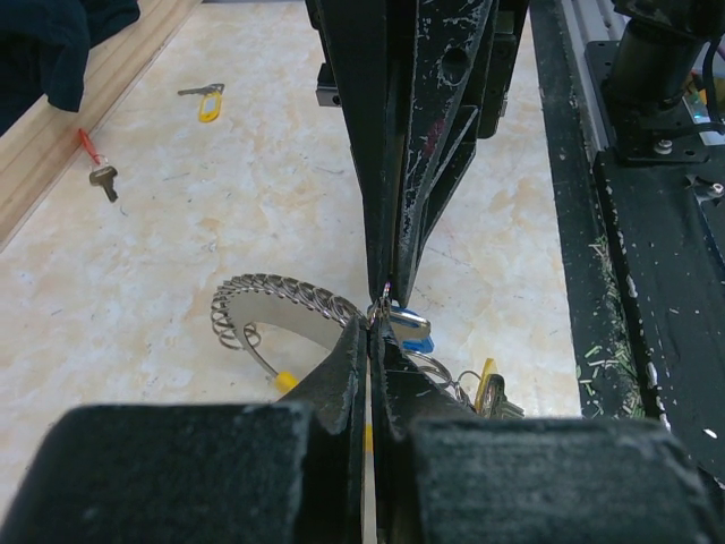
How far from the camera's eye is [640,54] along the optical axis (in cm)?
36.5

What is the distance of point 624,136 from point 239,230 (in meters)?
0.332

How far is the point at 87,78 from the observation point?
44.1cm

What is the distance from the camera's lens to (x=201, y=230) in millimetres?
360

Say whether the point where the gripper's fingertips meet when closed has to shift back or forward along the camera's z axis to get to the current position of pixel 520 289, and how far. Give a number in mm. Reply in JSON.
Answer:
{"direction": "forward", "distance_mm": 154}

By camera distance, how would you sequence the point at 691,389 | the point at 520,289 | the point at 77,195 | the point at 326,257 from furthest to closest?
the point at 77,195 → the point at 326,257 → the point at 520,289 → the point at 691,389

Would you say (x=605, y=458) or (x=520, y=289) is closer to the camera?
(x=605, y=458)

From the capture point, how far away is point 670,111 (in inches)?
15.24

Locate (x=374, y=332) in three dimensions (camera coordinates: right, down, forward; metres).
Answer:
(0.002, 0.018, 0.132)

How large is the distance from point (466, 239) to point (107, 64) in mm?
426

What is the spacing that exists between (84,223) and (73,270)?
52 mm

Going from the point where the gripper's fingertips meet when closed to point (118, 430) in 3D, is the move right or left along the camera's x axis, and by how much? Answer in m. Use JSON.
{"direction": "left", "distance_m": 0.020}

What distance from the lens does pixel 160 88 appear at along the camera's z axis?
19.71 inches

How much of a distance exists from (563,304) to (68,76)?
0.448m

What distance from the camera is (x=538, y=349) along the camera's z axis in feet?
0.906

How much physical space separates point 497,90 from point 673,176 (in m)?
0.272

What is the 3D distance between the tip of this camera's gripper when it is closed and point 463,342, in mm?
149

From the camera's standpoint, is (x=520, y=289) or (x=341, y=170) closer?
(x=520, y=289)

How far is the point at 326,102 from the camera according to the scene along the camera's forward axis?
0.189 metres

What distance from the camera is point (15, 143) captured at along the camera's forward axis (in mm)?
368

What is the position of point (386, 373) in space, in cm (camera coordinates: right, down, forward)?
(0.4, 2.2, 9.7)

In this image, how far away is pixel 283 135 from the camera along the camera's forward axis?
429 millimetres

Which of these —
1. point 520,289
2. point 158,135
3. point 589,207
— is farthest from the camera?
point 158,135

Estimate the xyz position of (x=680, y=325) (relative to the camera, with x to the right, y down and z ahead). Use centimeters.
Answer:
(19.6, 3.3, 27.5)

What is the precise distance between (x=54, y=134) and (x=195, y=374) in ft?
0.956

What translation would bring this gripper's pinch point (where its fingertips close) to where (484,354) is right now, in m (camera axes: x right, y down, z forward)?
(0.072, 0.032, 0.128)

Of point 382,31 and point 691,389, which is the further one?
point 691,389
